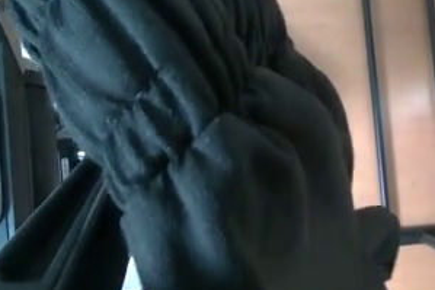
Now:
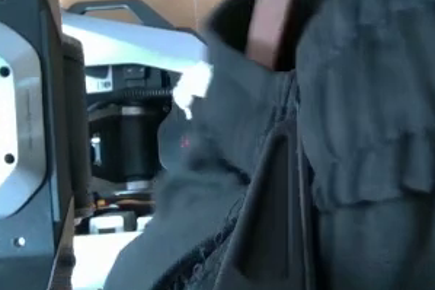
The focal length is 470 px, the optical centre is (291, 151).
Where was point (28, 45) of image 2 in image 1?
out of view
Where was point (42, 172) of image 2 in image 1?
out of view
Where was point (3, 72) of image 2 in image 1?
out of view
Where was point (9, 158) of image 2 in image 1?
out of view
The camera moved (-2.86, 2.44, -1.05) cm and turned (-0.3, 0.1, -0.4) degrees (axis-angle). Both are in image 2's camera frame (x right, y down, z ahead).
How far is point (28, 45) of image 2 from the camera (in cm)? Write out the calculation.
Same point in image 1: out of view, so can't triangulate
Depth ≈ 35.6 cm
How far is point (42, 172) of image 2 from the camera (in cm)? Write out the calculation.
Same point in image 1: out of view, so can't triangulate
Depth ≈ 36.5 cm
